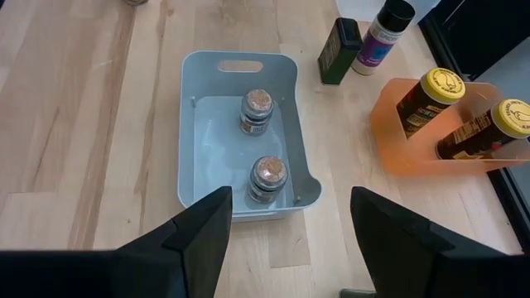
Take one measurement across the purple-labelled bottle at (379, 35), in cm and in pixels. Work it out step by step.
True span ≈ 4.3 cm
Edges: (369, 28), (393, 44)
Span in the image = √((393 − 369)² + (44 − 28)²) = 29 px
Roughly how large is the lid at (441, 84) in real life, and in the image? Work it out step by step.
True span ≈ 4.7 cm
Edges: (427, 72), (459, 98)
Span in the image = √((459 − 427)² + (98 − 72)²) = 41 px
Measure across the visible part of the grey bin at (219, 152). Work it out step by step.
True span ≈ 14.6 cm
Edges: (180, 134), (301, 139)
Span in the image = √((301 − 180)² + (139 − 134)²) = 121 px
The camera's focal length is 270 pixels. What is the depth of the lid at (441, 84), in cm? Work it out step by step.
Distance from the camera = focal length × true span / span in the image = 270 × 4.7 / 41 = 31.0 cm
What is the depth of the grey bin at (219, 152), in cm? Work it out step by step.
Distance from the camera = focal length × true span / span in the image = 270 × 14.6 / 121 = 32.6 cm
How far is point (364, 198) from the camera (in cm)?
9.3
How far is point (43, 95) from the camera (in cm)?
34.3
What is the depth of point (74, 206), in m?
0.293
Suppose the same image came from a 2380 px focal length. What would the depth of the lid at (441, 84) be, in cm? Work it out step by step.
Distance from the camera = focal length × true span / span in the image = 2380 × 4.7 / 41 = 272.8 cm
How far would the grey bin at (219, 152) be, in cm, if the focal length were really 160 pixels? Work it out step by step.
Distance from the camera = focal length × true span / span in the image = 160 × 14.6 / 121 = 19.3 cm
